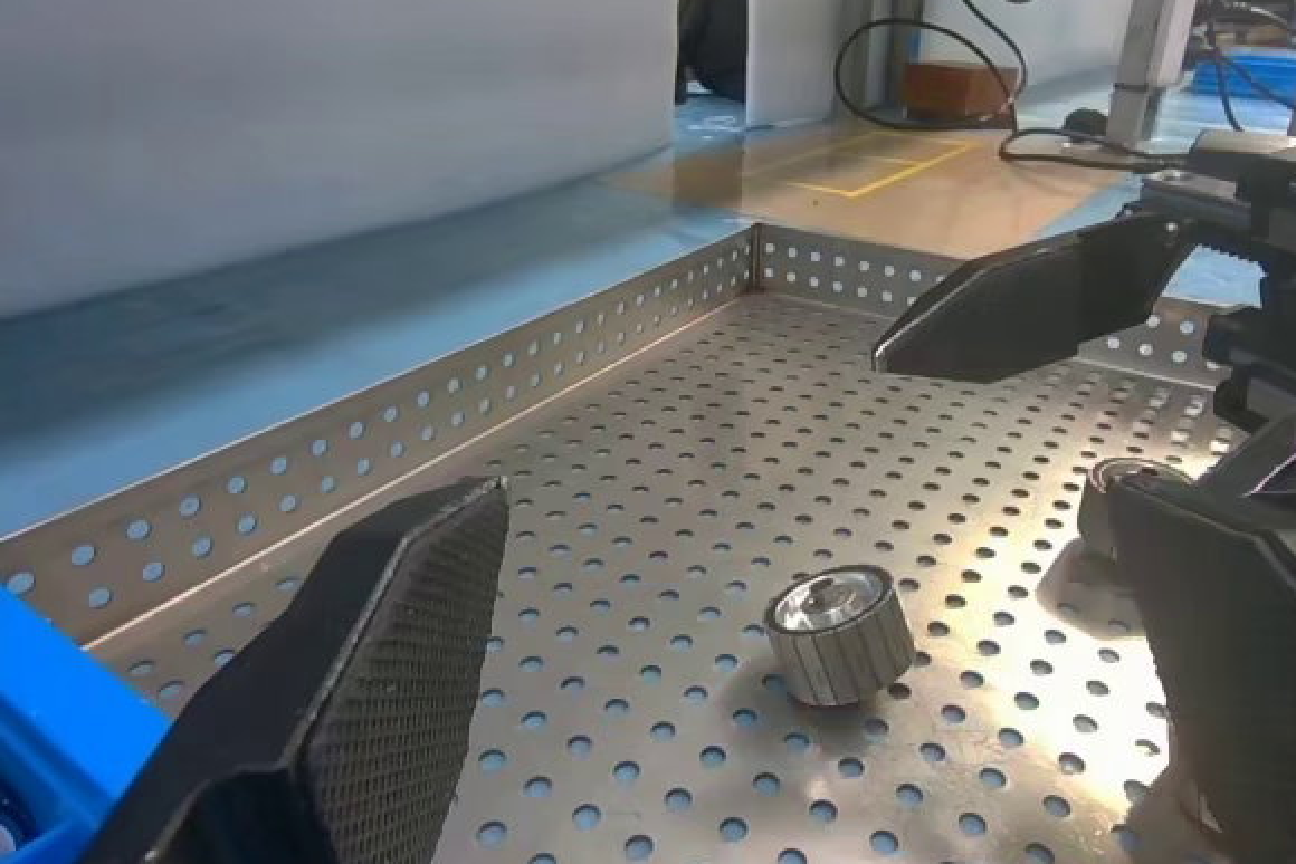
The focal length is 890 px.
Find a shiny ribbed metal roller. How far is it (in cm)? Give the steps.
Pixel: (836, 628)
Endpoints: (777, 660), (903, 613)
Size in pixels = √((903 − 777)² + (660 − 613)²) = 134 px
True size ≈ 3.3 cm
Distance from the camera = focal length × true size / size in pixels = 890 × 3.3 / 134 = 21.9 cm
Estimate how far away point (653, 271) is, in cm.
43.0
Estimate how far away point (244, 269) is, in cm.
52.6
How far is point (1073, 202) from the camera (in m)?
0.71
